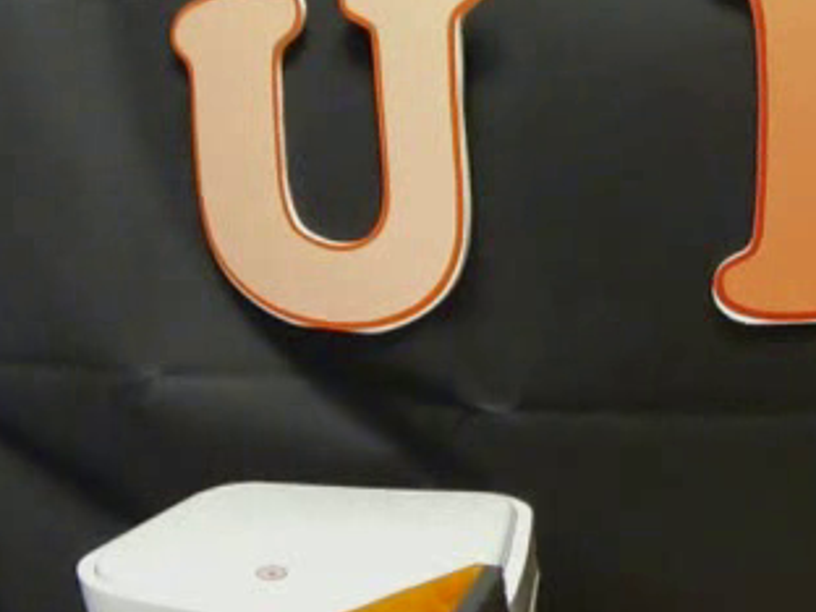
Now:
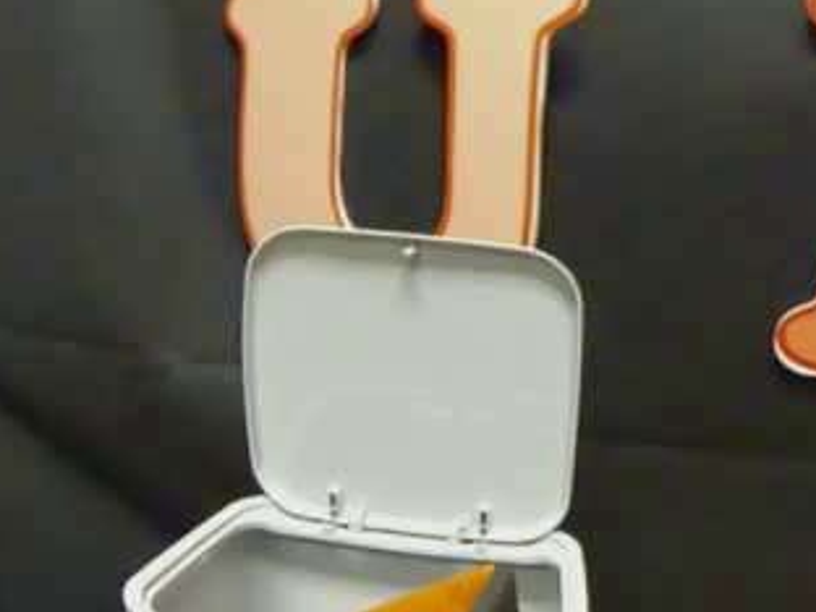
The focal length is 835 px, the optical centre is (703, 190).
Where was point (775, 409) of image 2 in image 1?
[724, 362]
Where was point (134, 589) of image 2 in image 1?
[94, 573]
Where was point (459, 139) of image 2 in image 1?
[389, 128]
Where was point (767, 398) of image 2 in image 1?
[714, 352]
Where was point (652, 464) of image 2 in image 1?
[611, 431]
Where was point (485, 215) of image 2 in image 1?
[421, 199]
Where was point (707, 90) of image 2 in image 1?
[620, 53]
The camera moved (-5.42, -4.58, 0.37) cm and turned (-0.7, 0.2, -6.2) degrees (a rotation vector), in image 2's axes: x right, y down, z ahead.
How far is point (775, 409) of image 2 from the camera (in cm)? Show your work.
Match in image 1: (724, 362)
Lens distortion: too large to triangulate
Depth by eye ≈ 60.2 cm
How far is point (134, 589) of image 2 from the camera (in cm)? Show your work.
Match in image 1: (94, 573)
Lens distortion: too large to triangulate
Depth by eye ≈ 30.1 cm
